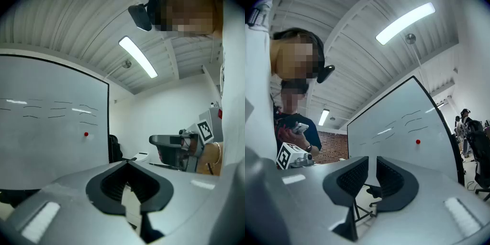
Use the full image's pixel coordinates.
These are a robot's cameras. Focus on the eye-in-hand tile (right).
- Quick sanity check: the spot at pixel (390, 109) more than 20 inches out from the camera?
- Yes.
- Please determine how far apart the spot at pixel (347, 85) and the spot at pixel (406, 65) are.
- In the real scene, the spot at pixel (347, 85) and the spot at pixel (406, 65) are separated by 63.0 inches, point to point.
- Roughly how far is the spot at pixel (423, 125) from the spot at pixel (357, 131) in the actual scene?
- The distance separating the spot at pixel (423, 125) and the spot at pixel (357, 131) is roughly 30.8 inches.
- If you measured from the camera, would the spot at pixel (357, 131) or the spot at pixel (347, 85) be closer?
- Measured from the camera, the closer of the spot at pixel (357, 131) and the spot at pixel (347, 85) is the spot at pixel (357, 131).
